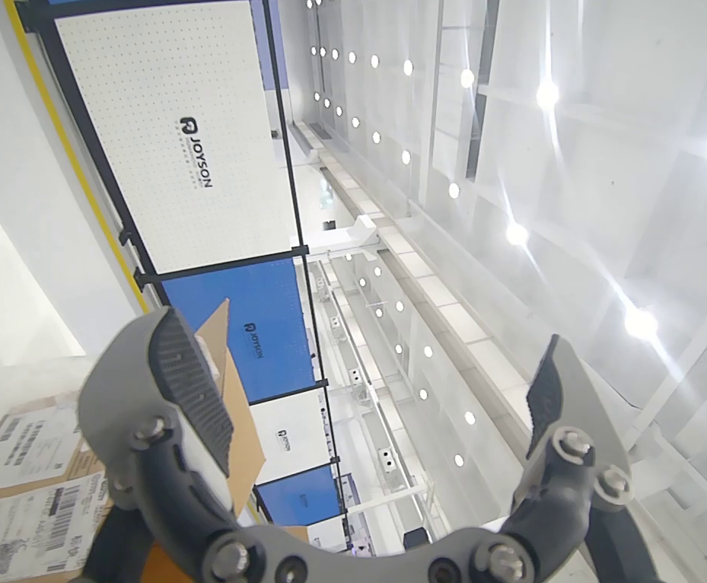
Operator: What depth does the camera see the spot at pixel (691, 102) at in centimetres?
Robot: around 329 centimeters
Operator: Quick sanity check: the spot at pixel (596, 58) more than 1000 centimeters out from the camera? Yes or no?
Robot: no
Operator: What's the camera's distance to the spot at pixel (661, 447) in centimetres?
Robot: around 379 centimeters
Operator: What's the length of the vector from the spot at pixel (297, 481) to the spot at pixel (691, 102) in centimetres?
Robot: around 593 centimeters
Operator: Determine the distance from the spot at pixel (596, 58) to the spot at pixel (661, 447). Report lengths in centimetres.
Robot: around 459 centimeters
